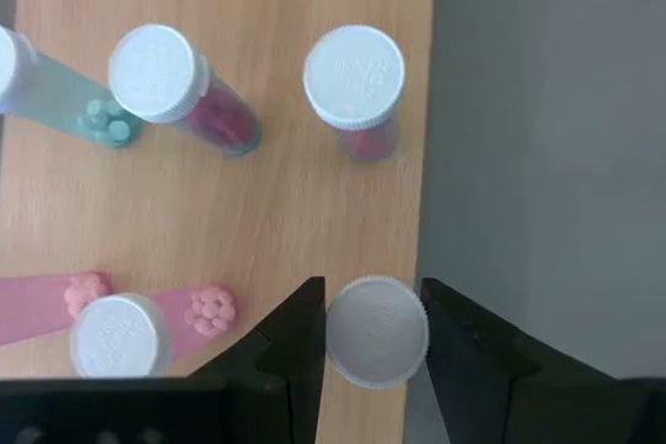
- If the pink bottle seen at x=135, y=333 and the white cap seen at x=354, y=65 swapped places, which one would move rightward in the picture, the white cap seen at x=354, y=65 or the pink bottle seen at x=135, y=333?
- the pink bottle
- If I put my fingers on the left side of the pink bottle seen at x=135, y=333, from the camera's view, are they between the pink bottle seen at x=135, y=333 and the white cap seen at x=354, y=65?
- no
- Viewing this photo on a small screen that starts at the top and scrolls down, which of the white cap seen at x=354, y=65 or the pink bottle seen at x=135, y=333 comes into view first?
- the white cap
